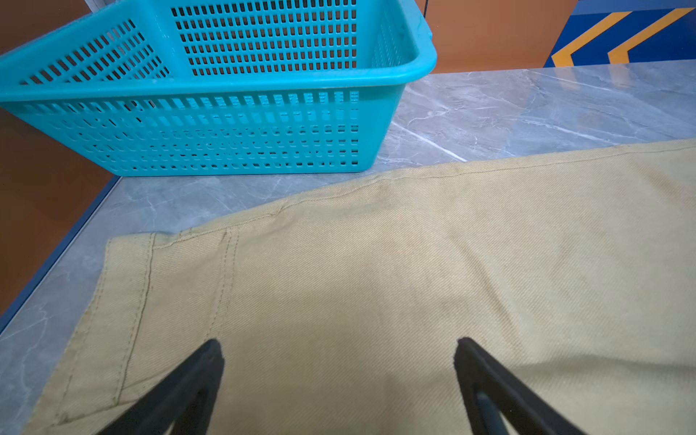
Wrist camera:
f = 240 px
Right now, the cloth at (x=537, y=254) is 6.9 in from the gripper tips.
